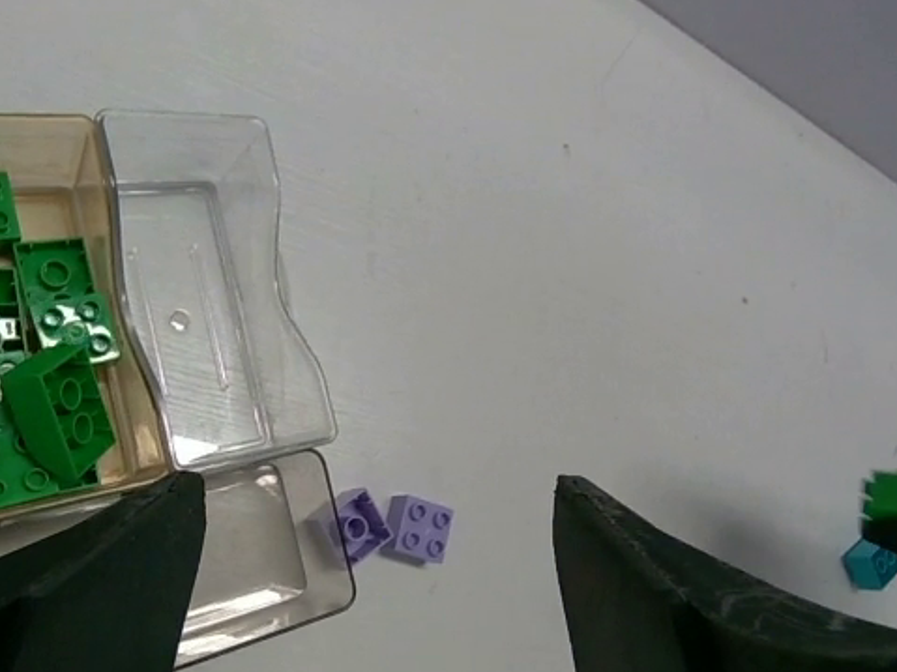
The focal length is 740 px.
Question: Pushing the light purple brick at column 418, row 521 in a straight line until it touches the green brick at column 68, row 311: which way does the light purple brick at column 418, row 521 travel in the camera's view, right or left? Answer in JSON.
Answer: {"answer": "left"}

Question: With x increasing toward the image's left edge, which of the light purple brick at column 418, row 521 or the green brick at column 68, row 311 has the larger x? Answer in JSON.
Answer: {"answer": "the green brick"}

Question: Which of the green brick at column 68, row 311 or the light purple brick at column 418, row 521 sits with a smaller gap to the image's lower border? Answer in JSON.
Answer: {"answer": "the light purple brick"}

